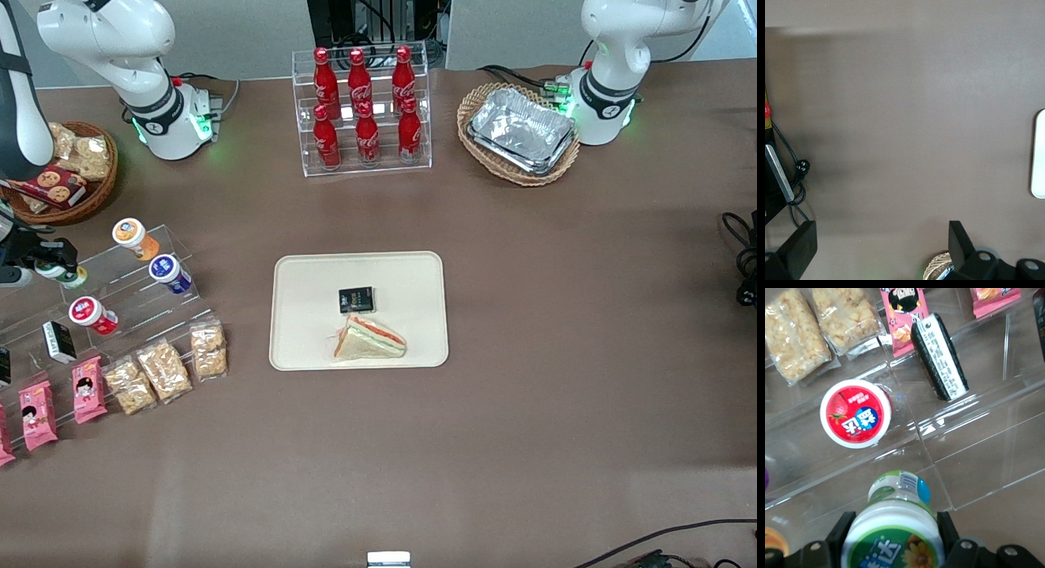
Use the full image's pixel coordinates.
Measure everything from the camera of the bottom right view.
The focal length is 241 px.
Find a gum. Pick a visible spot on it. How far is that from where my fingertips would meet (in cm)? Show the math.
Where the fingertips would meet: pixel (898, 520), depth ≈ 15.5 cm
Gum: pixel (893, 546), depth ≈ 11.8 cm
Forward = object depth - fingertip depth = 11.8 - 15.5 = -3.7 cm
Right of the fingertips ≈ 0.0 cm
Down from the fingertips ≈ 0.0 cm
Total distance = √(forward² + right² + down²) = √((-3.7)² + 0.0² + 0.0²) = 3.7 cm
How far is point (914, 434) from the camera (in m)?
0.358
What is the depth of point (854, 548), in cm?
11.6
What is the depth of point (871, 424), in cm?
18.9
